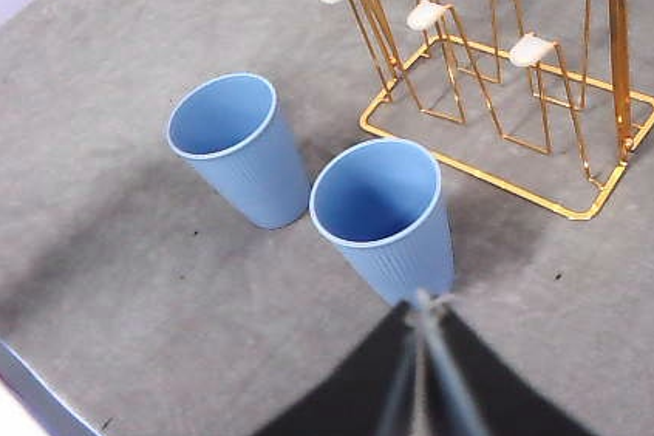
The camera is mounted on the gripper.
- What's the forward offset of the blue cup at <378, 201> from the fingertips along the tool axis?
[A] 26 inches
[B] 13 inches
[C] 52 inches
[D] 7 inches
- [B] 13 inches
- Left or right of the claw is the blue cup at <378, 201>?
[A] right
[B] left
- [B] left
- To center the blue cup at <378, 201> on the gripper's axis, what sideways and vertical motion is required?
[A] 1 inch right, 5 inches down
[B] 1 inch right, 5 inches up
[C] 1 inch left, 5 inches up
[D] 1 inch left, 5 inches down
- [D] 1 inch left, 5 inches down
